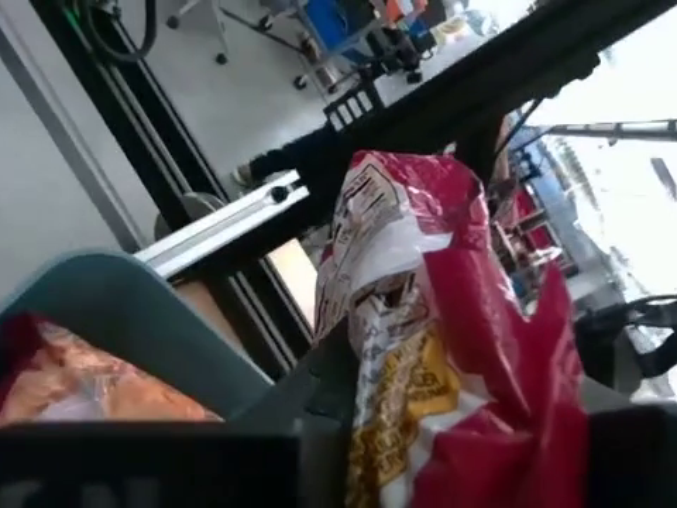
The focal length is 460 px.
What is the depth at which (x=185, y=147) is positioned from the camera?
37.0cm

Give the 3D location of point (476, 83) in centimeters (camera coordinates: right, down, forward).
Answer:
(7.9, -9.8, 25.8)

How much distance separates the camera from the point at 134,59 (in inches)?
14.04

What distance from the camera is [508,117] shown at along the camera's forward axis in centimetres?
26.8

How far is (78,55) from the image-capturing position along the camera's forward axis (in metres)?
0.330

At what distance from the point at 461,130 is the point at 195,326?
185mm

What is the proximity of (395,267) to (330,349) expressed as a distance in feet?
0.061

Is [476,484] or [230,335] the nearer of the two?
[476,484]

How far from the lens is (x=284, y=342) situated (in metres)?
0.380

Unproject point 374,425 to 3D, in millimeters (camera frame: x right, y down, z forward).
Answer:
(5, 24, 64)

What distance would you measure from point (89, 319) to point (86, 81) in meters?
0.223

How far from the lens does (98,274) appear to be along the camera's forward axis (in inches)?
6.85

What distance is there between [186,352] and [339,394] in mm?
158

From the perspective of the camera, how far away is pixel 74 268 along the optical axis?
0.163 meters

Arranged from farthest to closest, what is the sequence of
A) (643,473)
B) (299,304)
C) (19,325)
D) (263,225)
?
(299,304) → (263,225) → (19,325) → (643,473)

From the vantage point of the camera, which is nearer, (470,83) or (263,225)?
(470,83)

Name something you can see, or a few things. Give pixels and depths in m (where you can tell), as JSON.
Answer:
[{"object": "orange packet", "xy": [92, 395]}, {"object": "red packet", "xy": [444, 339], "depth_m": 0.068}, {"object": "teal bin", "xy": [86, 288], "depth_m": 0.175}]

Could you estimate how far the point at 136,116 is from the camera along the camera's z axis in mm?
339
